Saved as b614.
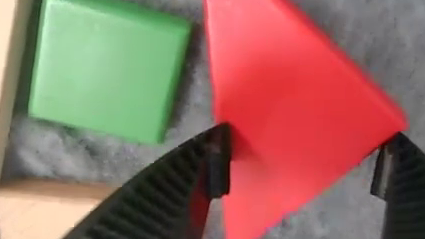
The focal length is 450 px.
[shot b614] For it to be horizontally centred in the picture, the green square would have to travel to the right.
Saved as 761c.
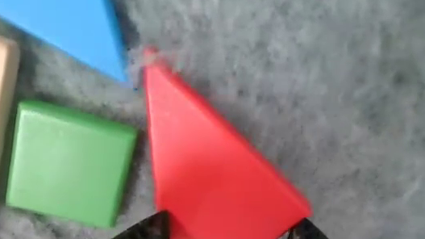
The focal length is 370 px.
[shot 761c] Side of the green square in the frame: left.
